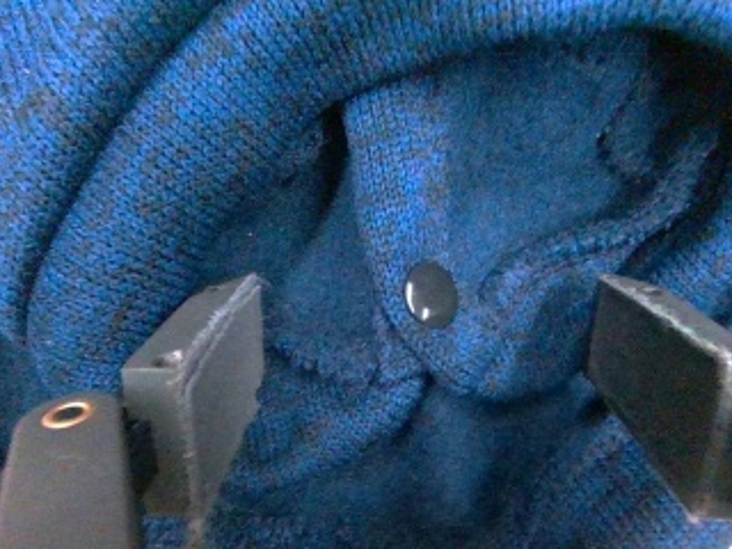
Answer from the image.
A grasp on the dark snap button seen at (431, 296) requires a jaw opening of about 11mm.
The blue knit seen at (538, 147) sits 112mm from the camera.
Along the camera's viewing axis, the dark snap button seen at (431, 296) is 105mm out.
